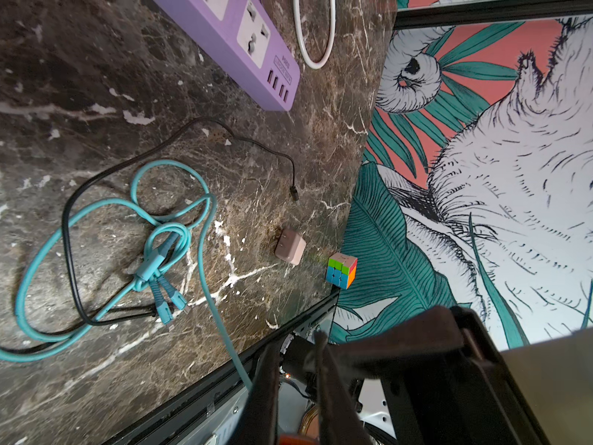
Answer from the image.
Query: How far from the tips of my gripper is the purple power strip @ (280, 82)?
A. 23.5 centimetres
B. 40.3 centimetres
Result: A
